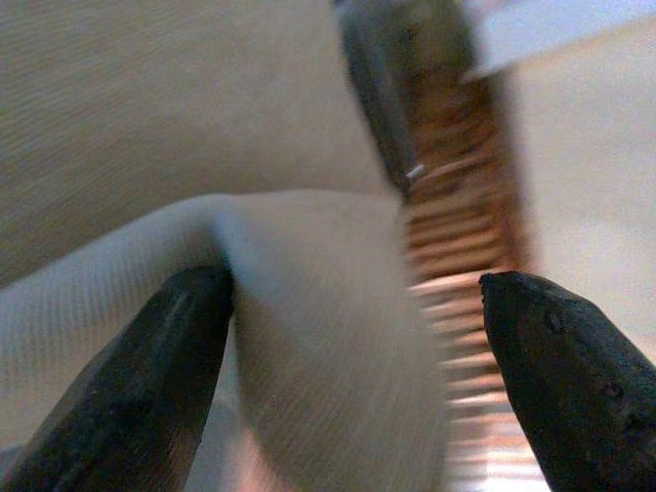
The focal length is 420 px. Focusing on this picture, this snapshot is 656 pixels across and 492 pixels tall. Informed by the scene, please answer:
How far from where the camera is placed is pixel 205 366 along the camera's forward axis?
79 millimetres

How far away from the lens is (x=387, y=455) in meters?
0.095

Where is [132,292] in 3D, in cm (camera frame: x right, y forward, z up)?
(-4.2, 8.7, -1.1)

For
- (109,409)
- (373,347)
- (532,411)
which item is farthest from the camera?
(373,347)

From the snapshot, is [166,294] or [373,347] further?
[373,347]

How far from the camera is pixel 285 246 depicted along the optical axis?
0.096 metres

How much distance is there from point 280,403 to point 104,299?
1.67 inches

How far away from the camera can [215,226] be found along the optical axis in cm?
9.1

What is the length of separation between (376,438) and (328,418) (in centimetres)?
1.5

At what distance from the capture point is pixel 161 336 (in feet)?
0.222

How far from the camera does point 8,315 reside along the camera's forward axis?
82 mm

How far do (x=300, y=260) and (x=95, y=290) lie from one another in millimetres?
44

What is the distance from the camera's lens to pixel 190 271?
3.37 inches

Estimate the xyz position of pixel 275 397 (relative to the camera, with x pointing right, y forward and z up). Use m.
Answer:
(-0.011, 0.086, -0.033)

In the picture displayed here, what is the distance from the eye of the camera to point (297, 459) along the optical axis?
0.084 meters

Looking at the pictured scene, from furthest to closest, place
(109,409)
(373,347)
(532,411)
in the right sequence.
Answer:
(373,347), (532,411), (109,409)

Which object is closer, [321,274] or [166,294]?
[166,294]

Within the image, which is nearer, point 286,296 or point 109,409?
point 109,409

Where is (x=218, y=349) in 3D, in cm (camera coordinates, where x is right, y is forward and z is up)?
(-2.3, 8.6, -2.2)

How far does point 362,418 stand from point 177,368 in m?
0.044

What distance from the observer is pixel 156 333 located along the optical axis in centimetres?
6.8

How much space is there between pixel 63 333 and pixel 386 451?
7.4cm
